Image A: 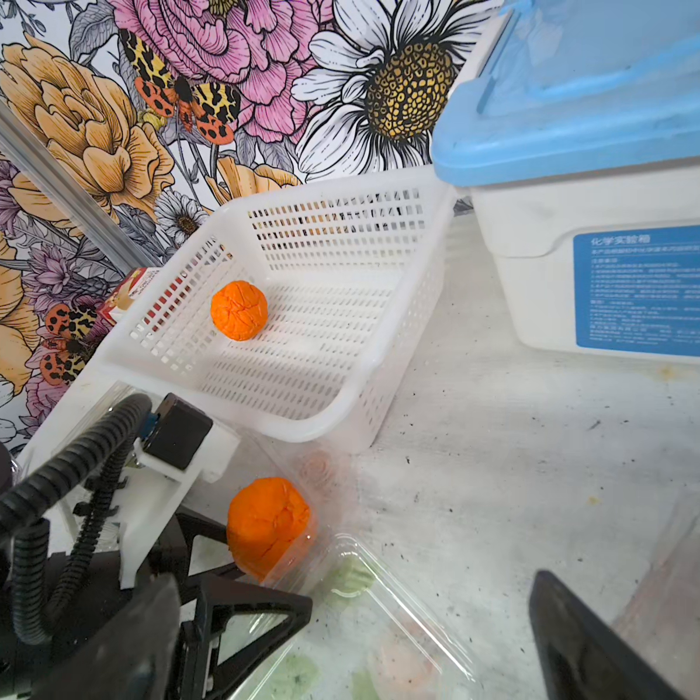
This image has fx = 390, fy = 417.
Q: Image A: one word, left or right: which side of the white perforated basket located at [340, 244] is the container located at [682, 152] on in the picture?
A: right
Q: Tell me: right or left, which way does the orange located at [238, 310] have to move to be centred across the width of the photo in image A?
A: right
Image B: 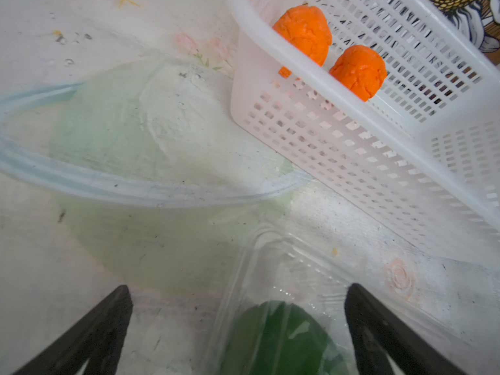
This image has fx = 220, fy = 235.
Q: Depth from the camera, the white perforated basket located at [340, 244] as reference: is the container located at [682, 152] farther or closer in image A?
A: closer
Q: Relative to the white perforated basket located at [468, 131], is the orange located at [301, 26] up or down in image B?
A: up
